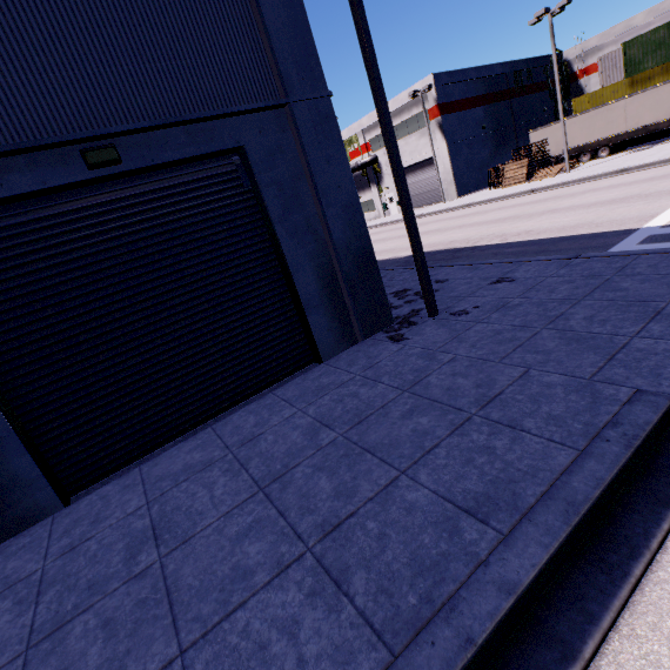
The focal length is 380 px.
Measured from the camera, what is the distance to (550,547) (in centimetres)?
291

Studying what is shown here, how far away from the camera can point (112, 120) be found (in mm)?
5625

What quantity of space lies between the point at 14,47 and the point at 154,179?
7.26 feet

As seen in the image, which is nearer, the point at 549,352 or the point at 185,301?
the point at 549,352

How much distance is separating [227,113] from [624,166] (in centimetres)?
2366

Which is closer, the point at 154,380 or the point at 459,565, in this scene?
the point at 459,565

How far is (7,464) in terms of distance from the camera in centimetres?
542

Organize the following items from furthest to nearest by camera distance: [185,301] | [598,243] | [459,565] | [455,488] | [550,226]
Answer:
[550,226] > [598,243] > [185,301] > [455,488] > [459,565]

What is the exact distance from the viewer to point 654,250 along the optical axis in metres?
7.84

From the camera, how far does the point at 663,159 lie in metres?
18.8

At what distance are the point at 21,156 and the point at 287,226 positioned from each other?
406 cm

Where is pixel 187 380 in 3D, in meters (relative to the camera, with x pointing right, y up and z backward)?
(-2.74, -0.83, -6.96)

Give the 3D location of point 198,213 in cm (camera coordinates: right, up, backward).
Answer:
(-248, 220, -674)

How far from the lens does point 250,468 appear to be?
5150mm

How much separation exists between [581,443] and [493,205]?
2505 cm

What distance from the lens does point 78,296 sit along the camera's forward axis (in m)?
5.92

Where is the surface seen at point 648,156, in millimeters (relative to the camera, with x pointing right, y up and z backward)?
(17727, 10110, -21364)

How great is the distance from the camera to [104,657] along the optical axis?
10.6 feet

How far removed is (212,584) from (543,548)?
2.93 m

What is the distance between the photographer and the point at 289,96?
6844 mm

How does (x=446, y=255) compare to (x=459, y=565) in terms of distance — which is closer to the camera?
(x=459, y=565)

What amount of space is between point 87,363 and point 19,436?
4.35 ft

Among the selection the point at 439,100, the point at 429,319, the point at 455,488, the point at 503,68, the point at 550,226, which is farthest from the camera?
the point at 503,68
